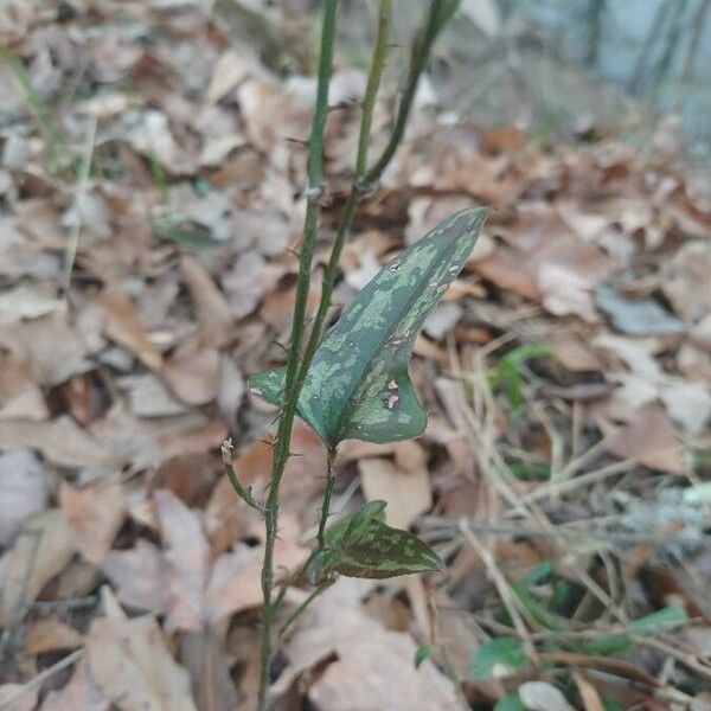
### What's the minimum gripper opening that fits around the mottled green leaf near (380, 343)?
1.4 inches

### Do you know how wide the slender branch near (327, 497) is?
0.1 inches

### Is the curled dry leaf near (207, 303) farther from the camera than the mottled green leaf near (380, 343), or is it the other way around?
the curled dry leaf

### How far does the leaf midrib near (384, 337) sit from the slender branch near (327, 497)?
1.9 inches

